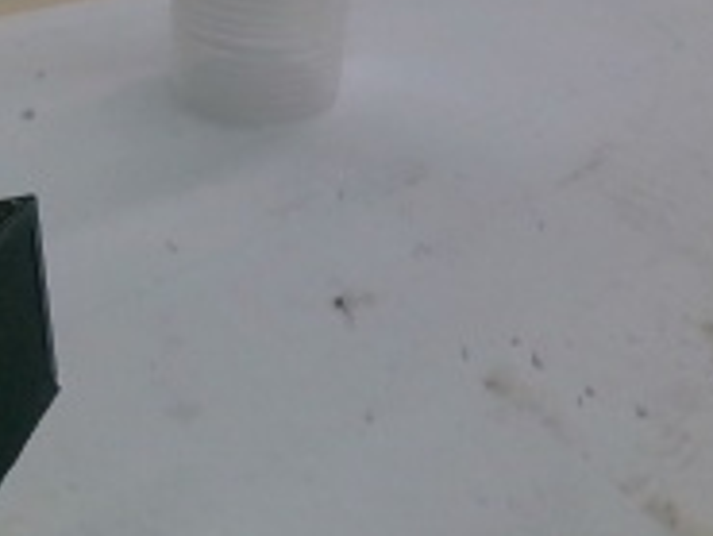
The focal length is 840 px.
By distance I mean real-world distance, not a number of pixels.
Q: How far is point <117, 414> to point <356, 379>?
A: Roughly 6.4cm.
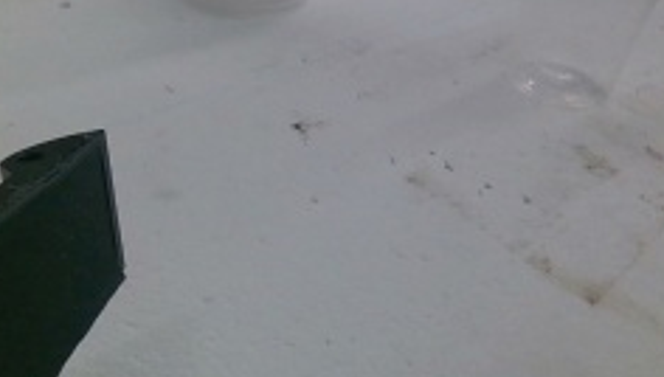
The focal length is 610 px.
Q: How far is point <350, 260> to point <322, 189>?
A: Roughly 3.4cm.
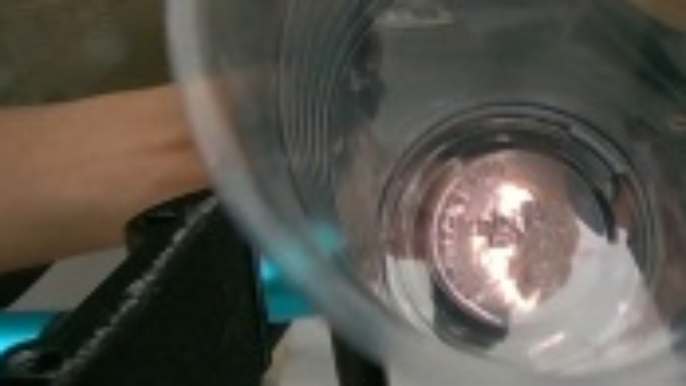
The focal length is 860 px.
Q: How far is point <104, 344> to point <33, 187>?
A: Roughly 32.0cm.
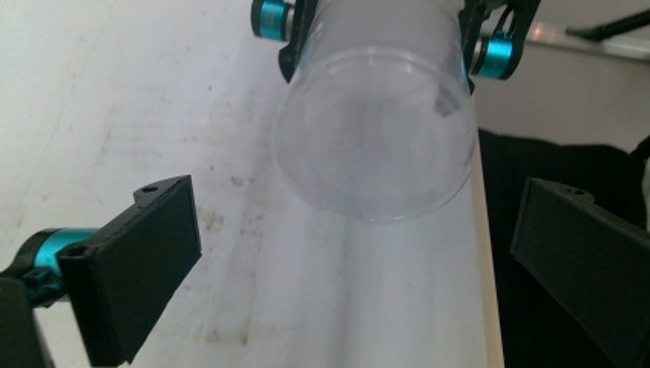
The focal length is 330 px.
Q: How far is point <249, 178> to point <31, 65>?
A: Roughly 20.2cm.
